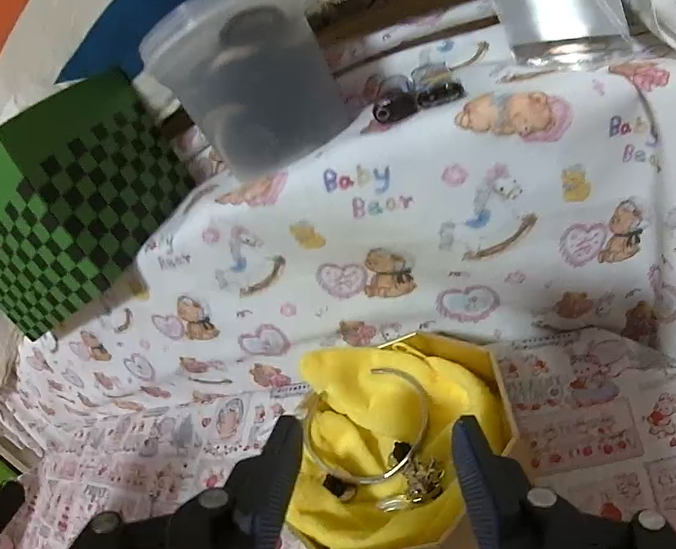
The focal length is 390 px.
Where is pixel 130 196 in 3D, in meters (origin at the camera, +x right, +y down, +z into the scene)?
(-0.146, -0.059, 0.240)

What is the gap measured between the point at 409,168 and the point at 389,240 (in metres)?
0.04

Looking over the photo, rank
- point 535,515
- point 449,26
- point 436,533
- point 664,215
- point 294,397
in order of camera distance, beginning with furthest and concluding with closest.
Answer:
point 294,397 → point 449,26 → point 664,215 → point 436,533 → point 535,515

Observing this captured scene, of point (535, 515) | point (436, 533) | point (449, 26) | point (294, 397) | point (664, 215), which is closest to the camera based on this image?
point (535, 515)

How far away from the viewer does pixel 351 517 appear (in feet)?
0.47

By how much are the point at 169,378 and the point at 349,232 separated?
8.39 inches

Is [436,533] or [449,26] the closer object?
[436,533]

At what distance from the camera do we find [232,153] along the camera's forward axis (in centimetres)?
20.1

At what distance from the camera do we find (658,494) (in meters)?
0.10

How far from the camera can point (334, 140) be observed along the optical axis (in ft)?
0.64

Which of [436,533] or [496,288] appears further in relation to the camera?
[496,288]

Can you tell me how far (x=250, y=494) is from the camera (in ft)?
0.25

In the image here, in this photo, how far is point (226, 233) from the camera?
0.21m

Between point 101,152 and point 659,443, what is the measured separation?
372mm

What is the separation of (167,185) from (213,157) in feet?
0.14

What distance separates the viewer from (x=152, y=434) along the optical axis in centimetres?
30.9

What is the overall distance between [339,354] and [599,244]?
0.493 feet

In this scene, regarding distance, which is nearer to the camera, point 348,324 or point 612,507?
point 612,507

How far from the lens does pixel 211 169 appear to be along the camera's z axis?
0.30 metres

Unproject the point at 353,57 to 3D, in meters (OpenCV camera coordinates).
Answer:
(0.007, -0.151, 0.237)

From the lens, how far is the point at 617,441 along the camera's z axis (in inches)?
5.39

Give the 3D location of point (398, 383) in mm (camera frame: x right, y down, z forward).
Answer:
(31, 56, 192)

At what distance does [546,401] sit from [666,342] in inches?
3.38
